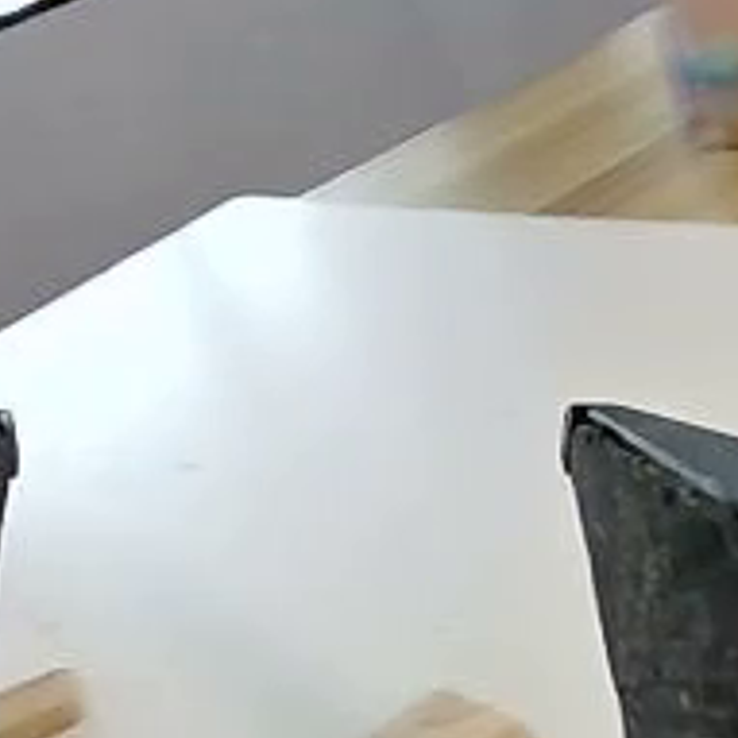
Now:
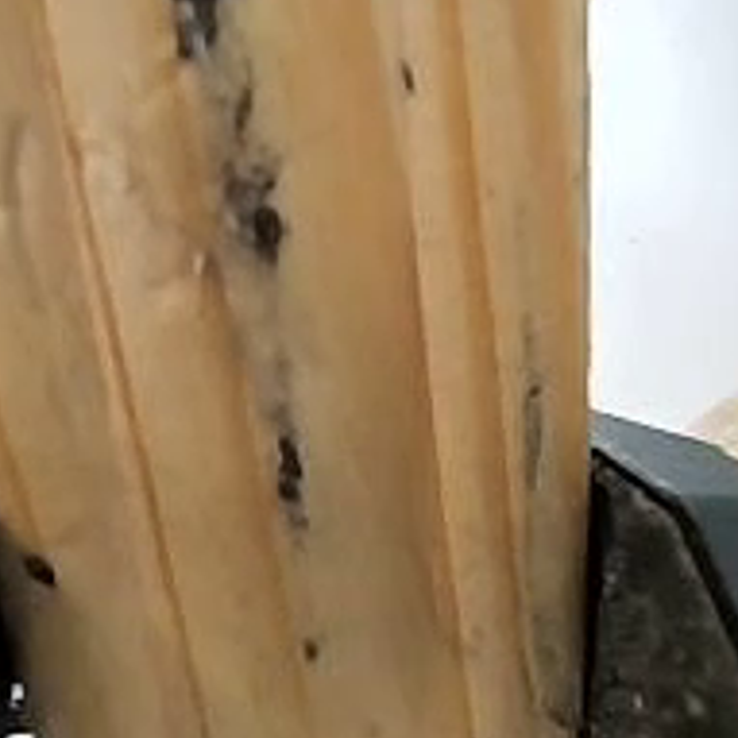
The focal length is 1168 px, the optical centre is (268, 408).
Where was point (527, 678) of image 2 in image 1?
moved
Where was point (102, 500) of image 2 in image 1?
moved
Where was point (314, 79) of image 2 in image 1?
moved
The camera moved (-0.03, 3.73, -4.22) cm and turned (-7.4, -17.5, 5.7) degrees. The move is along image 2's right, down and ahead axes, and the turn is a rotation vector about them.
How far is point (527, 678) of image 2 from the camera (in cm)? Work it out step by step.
Match in image 1: it moved, so can't triangulate
Estimated depth ≈ 8.1 cm
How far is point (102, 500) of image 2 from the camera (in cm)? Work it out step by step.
Match in image 1: it moved, so can't triangulate
Estimated depth ≈ 7.5 cm
